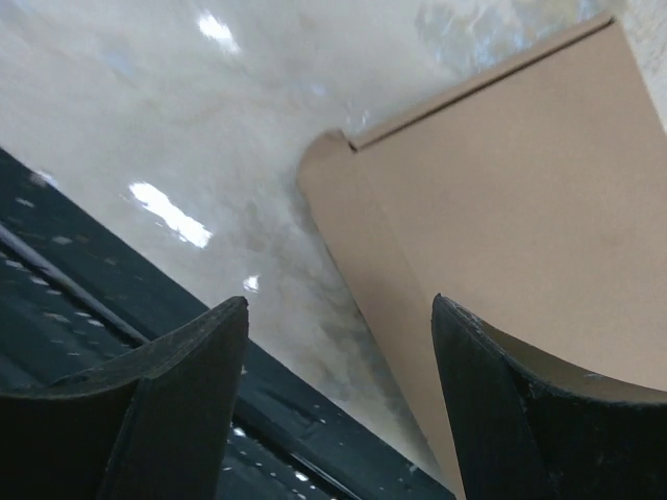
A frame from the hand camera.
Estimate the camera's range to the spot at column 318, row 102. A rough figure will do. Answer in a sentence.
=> The range from the camera to the spot at column 318, row 102 is 0.21 metres.
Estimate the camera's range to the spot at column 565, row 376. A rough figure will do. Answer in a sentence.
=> The range from the camera to the spot at column 565, row 376 is 0.08 metres.
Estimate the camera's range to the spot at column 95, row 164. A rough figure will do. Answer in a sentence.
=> The range from the camera to the spot at column 95, row 164 is 0.20 metres.
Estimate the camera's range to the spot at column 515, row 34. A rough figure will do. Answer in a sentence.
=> The range from the camera to the spot at column 515, row 34 is 0.21 metres.
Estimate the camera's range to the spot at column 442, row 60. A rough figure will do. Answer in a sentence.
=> The range from the camera to the spot at column 442, row 60 is 0.21 metres.
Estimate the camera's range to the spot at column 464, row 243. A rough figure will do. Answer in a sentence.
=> The range from the camera to the spot at column 464, row 243 is 0.18 metres.
